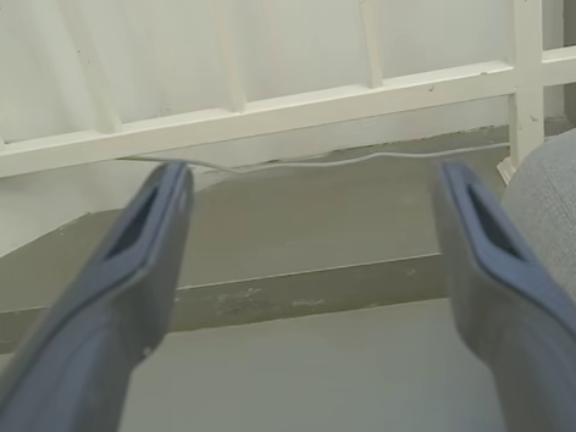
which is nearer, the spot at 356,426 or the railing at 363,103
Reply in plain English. Comparing the spot at 356,426 and the railing at 363,103, the smaller distance from the camera belongs to the spot at 356,426.
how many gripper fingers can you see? two fingers
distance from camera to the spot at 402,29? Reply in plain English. Measured from the camera, the spot at 402,29 is 99.0 cm away.
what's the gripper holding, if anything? it isn't holding anything.
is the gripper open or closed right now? the gripper is open.
